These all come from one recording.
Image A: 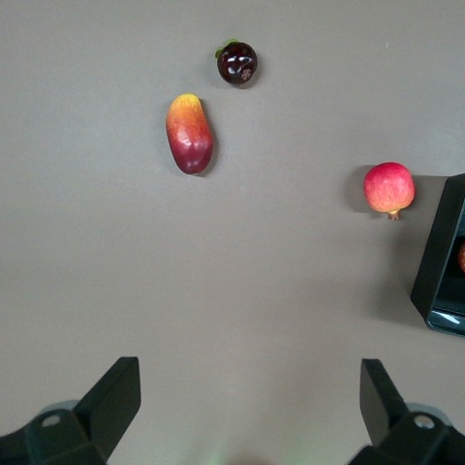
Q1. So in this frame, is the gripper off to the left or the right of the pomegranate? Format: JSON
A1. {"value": "left"}

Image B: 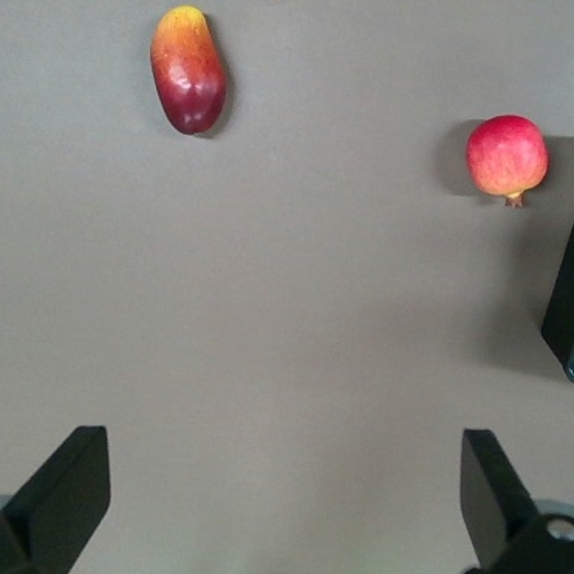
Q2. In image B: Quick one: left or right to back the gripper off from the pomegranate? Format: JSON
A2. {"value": "left"}

